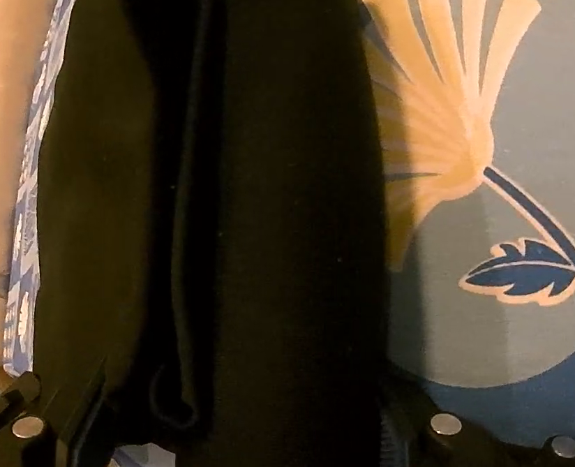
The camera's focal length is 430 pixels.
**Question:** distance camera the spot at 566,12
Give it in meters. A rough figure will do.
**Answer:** 0.07 m

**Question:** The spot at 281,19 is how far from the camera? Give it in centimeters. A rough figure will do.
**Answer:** 10 cm

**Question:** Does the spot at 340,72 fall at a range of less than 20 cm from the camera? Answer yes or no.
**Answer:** Yes

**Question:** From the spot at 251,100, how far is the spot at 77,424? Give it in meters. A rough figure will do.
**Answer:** 0.08 m

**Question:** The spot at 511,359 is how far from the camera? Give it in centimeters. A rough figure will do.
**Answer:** 8 cm

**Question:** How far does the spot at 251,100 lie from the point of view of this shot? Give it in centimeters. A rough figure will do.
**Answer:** 10 cm

